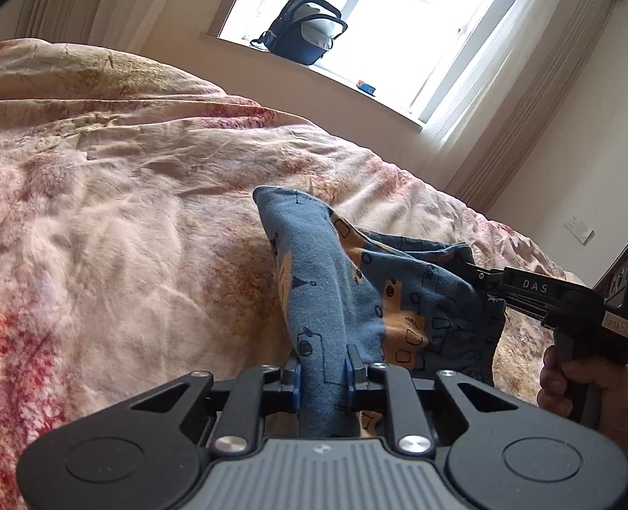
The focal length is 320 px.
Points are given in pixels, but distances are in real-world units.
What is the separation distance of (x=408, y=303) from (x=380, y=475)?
0.172 m

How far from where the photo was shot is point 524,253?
0.613m

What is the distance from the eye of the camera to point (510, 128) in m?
1.421

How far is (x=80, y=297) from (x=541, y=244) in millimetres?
1754

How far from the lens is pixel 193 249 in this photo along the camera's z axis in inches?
9.29

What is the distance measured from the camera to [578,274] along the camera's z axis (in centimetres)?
104.8

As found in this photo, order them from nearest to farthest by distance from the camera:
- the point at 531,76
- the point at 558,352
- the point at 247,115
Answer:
the point at 558,352, the point at 247,115, the point at 531,76

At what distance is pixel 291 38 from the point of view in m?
1.397

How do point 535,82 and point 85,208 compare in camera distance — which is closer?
point 85,208

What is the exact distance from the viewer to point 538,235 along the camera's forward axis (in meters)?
1.345

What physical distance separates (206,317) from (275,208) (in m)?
0.085

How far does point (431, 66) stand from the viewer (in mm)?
2037

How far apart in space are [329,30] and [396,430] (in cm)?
183.9

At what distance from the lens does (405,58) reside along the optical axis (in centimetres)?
200.1

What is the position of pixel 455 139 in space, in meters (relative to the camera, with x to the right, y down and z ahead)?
(0.773, -0.652, 1.534)

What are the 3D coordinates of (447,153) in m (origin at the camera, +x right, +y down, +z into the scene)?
(0.736, -0.580, 1.582)

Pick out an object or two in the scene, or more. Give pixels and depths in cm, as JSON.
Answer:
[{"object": "bed", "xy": [121, 221], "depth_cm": 21.8}, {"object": "blue pants", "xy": [320, 280], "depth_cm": 15.5}, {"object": "bedspread", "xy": [121, 246], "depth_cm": 19.9}]

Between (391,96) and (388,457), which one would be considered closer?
(388,457)
